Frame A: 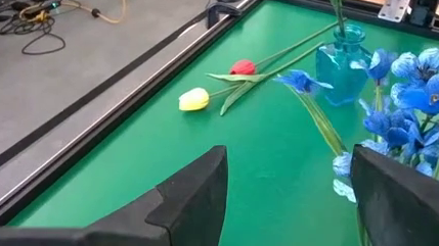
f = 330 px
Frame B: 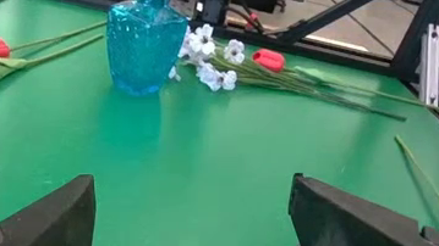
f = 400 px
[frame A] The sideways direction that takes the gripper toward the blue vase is right.
